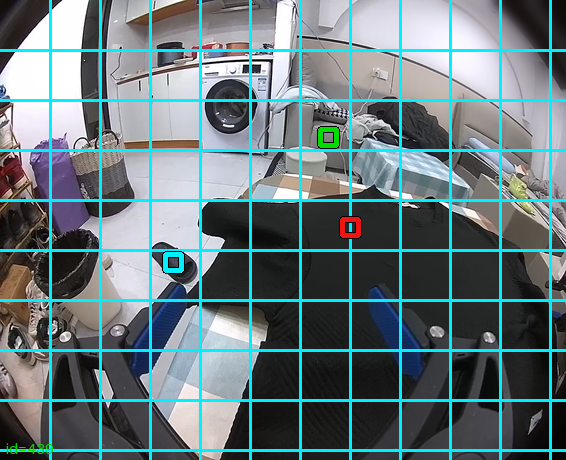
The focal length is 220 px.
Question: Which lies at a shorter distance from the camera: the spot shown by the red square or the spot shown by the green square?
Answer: the spot shown by the red square

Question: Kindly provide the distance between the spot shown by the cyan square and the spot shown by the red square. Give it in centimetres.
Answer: 80.3 cm

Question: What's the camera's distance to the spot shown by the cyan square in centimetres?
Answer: 90.9 cm

